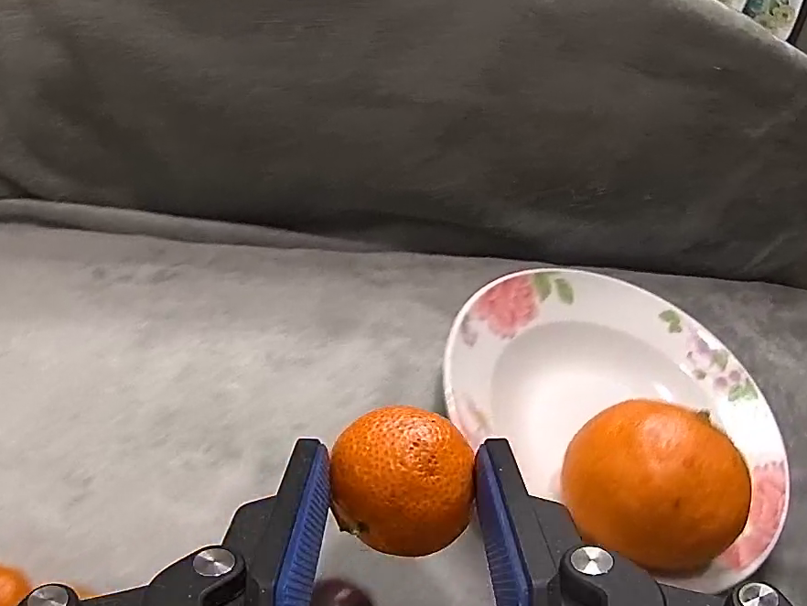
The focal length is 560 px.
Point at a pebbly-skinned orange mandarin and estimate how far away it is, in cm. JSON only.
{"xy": [402, 481], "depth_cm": 11.7}
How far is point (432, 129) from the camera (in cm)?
27.4
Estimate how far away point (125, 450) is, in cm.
18.9
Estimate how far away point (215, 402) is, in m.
0.216
